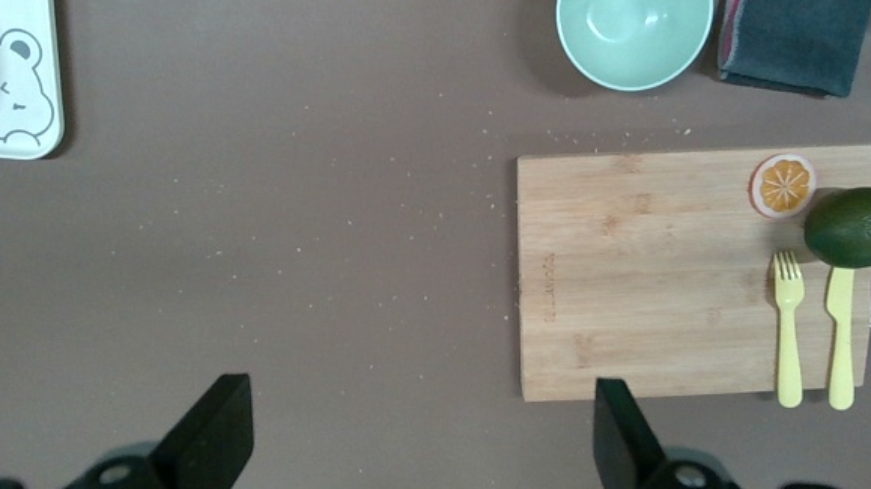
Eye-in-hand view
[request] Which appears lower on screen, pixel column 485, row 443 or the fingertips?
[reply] pixel column 485, row 443
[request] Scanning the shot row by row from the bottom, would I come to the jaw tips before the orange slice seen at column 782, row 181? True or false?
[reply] true
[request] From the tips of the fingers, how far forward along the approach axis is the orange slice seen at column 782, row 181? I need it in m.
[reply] 0.343 meters
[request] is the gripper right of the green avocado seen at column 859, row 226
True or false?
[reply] false
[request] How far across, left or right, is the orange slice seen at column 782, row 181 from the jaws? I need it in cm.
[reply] right 29.0 centimeters
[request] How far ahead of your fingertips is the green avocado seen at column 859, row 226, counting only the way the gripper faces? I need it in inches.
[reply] 11.5 inches
